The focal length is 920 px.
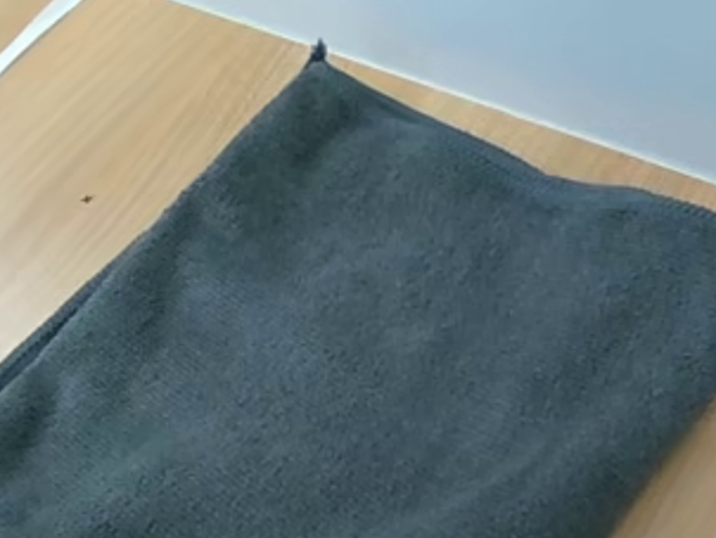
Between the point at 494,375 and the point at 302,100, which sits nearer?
the point at 494,375

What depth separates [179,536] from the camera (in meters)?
0.275

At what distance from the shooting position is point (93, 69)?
43.8 centimetres

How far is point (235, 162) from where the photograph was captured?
37.1 cm

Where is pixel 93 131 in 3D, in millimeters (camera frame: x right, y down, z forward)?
(-115, -59, 412)

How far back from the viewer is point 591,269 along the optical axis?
30.9cm

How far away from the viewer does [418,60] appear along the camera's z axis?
387 millimetres

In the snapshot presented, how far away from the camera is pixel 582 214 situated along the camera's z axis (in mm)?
323

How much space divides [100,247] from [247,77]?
104 mm

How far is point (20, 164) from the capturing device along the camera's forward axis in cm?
40.7

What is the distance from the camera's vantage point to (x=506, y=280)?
0.314 meters

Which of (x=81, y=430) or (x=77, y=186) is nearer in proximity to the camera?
(x=81, y=430)

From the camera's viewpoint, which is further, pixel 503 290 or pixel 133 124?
pixel 133 124

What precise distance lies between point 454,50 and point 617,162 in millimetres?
78

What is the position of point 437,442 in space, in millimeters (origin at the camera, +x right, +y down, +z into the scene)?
(25, 54, 280)

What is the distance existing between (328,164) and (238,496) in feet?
0.470

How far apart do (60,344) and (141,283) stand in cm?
3.7

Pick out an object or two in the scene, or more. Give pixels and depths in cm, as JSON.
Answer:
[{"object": "towel", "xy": [335, 385], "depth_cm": 29.9}]
